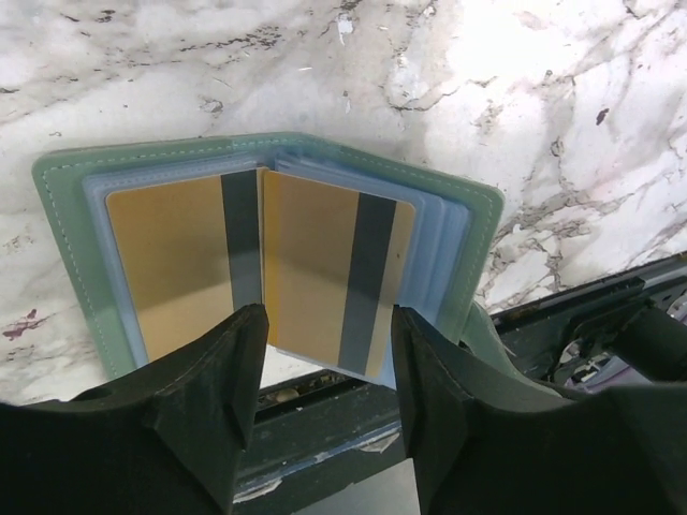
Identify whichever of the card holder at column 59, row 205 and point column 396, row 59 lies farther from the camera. Point column 396, row 59.
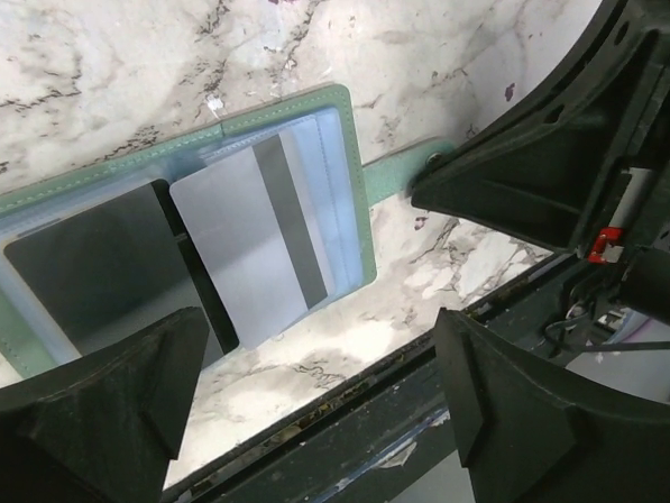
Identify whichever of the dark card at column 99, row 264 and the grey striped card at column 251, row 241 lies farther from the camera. The grey striped card.
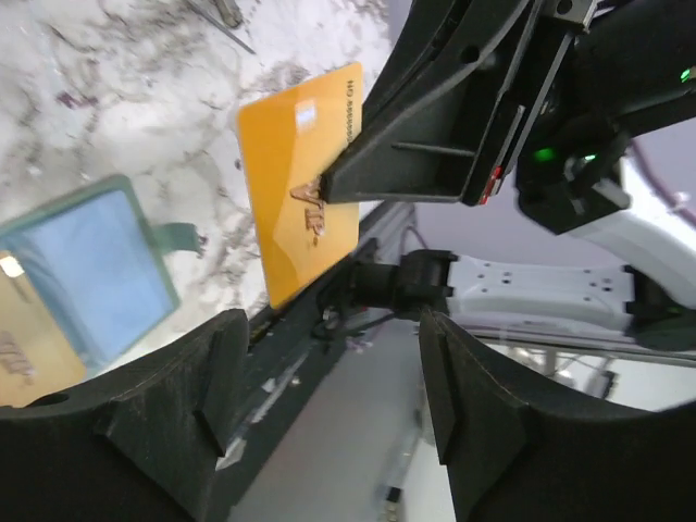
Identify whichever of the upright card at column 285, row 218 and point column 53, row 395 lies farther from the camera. The upright card at column 285, row 218.
